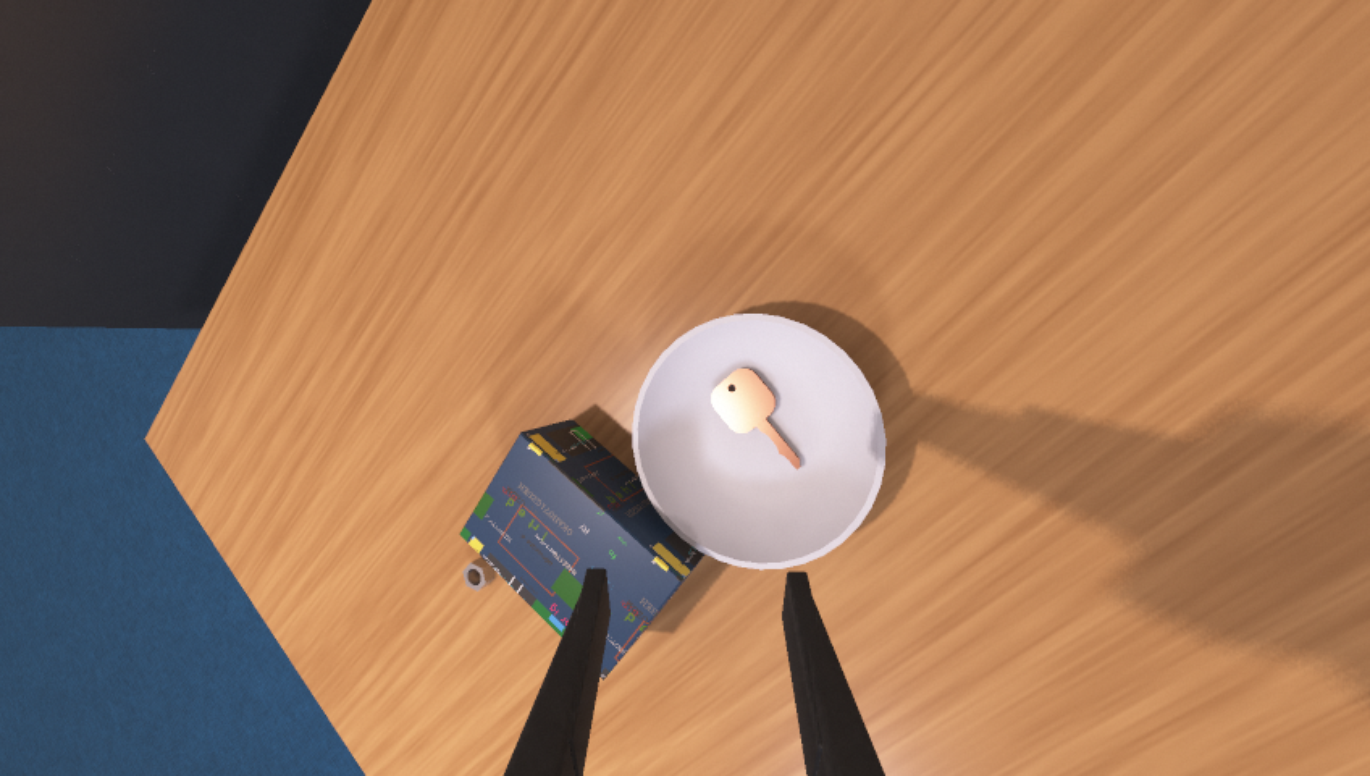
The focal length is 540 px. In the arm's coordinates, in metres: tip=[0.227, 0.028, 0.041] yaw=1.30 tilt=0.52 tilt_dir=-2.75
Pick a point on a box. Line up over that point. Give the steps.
Box: pixel (575, 527)
Where the gripper would land: (788, 471)
Error right in the image ≈ -0.093 m
Error up in the image ≈ -0.026 m
Image right, in the arm's axes = (cos(yaw), sin(yaw)) = (cos(1.30), sin(1.30)) = (0.267, 0.964)
Image up, in the arm's axes = (-sin(yaw), cos(yaw)) = (-0.964, 0.267)
Move = error right × image right + error up × image up = -0.093 × (0.267, 0.964) + (-0.026) × (-0.964, 0.267) = (0.000, -0.097) m
New position = tip + move = (0.227, 0.028) + (0.000, -0.097) = (0.227, -0.069) m
Distance to move = √(0.000² + (-0.097)²) = 0.097 m
Lined up already (within 0.02 m)? 0.097 ≥ 0.02, so no
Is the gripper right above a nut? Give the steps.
Nut: pixel (474, 576)
Where the gripper would land: (788, 471)
Error right in the image ≈ -0.198 m
Error up in the image ≈ -0.087 m
Image right, in the arm's axes = (cos(yaw), sin(yaw)) = (cos(1.30), sin(1.30)) = (0.267, 0.964)
Image up, in the arm's axes = (-sin(yaw), cos(yaw)) = (-0.964, 0.267)
Move = error right × image right + error up × image up = -0.198 × (0.267, 0.964) + (-0.087) × (-0.964, 0.267) = (0.031, -0.214) m
New position = tip + move = (0.227, 0.028) + (0.031, -0.214) = (0.258, -0.186) m
Distance to move = √(0.031² + (-0.214)²) = 0.216 m
Lined up (within 0.02 m)? 0.216 ≥ 0.02, so no
